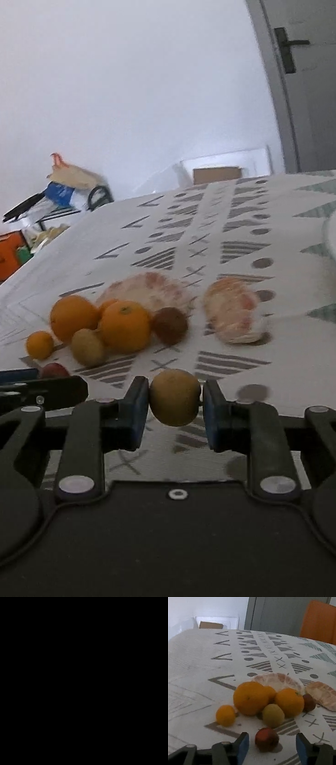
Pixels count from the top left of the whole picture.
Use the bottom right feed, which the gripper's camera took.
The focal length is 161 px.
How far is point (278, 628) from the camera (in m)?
1.643
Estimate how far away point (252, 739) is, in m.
0.172
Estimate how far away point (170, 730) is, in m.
0.149
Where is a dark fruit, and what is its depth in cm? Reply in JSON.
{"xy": [309, 702], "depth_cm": 22.0}
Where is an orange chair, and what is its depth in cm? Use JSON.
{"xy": [334, 625], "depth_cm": 79.4}
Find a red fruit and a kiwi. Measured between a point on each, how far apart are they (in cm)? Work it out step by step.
Red fruit: pixel (267, 739), depth ≈ 15.3 cm
Kiwi: pixel (273, 715), depth ≈ 18.2 cm
Difference across the image ≈ 2.1 cm
Depth difference = 18.2 − 15.3 = 2.9 cm
Distance = √(difference across the image² + depth difference²) = √(2.1² + 2.9²) = 3.6 cm
